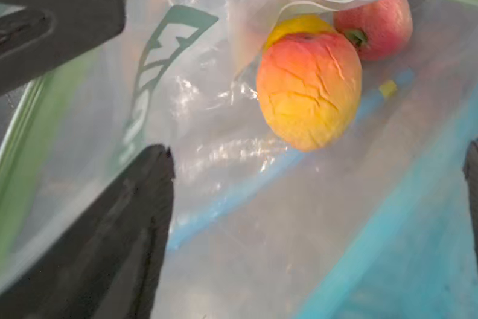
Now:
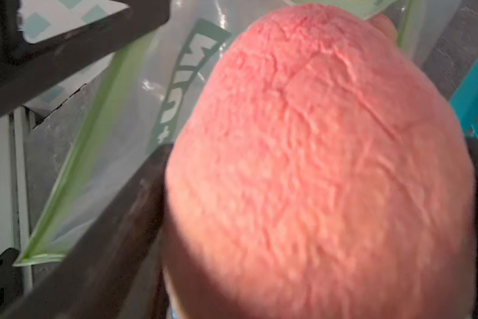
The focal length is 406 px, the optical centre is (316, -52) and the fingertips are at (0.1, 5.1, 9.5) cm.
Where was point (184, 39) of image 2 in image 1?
[152, 31]
